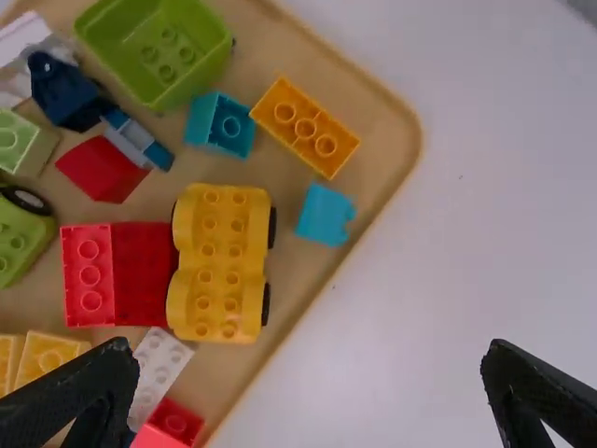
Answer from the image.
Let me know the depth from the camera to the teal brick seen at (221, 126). 220 mm.
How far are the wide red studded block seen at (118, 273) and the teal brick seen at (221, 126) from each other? 110 mm.
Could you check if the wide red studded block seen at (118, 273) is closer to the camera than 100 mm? No.
